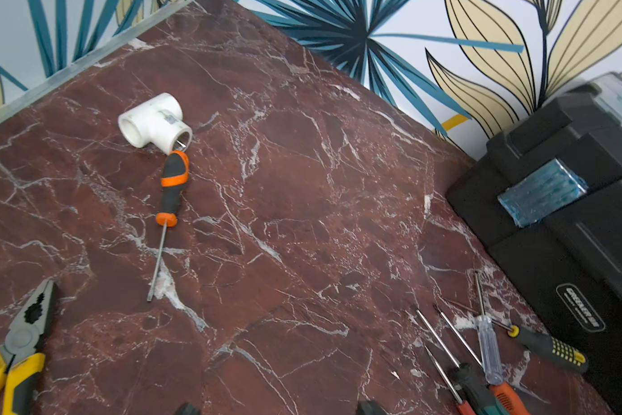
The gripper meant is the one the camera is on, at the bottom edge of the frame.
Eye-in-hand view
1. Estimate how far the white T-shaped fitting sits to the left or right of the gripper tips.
left by 5.3 inches
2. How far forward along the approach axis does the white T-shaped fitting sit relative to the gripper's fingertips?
10.8 inches
